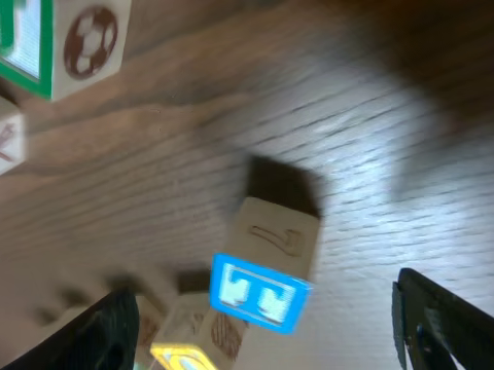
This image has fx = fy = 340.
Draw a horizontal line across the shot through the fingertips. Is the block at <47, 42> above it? Yes.
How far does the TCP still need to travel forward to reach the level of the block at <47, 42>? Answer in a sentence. For the fingertips to be even with the block at <47, 42>, the arm must advance 1.4 centimeters.
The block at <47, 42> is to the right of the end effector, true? no
